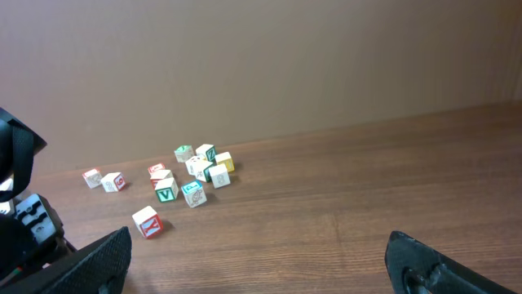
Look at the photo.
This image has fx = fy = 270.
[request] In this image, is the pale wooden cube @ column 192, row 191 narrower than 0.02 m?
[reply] no
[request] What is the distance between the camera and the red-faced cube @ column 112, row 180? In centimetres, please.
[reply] Maybe 53.2 cm.
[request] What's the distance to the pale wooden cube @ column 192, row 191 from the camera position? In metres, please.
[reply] Approximately 0.431 m.
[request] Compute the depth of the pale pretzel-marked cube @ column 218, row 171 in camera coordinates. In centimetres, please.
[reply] The pale pretzel-marked cube @ column 218, row 171 sits about 47.7 cm away.
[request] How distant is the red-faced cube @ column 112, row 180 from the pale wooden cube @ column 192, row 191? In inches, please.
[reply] Roughly 8.4 in in a straight line.
